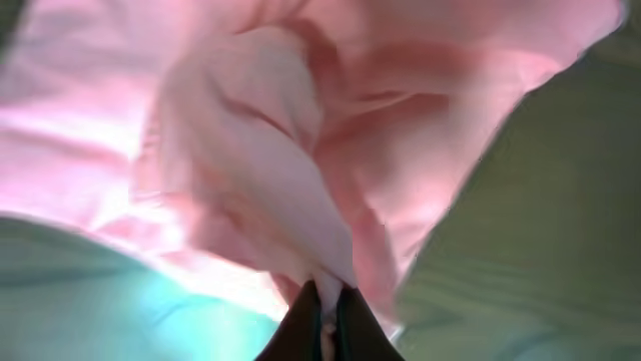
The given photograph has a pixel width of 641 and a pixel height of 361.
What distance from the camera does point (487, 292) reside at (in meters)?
0.210

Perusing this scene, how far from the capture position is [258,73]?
0.512 ft

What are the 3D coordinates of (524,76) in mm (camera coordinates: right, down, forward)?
(112, -58, 179)

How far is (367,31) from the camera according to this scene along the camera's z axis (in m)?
0.162

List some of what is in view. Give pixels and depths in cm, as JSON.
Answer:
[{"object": "pink shirt", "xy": [249, 151], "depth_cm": 15.4}]

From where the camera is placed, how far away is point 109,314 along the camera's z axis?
0.582 feet

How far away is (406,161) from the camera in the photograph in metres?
0.179

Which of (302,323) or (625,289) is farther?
(625,289)

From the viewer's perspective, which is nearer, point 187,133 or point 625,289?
point 187,133

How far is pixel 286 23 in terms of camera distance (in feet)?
0.518

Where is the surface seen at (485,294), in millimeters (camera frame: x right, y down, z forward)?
(105, 73, 210)

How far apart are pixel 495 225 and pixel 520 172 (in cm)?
3.5

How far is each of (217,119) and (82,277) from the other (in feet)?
0.375

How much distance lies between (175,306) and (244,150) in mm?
101

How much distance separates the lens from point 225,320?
18.7 centimetres

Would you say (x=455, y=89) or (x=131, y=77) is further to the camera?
(x=455, y=89)

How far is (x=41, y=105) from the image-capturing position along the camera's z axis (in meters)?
0.148

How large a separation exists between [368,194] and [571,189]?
137 mm
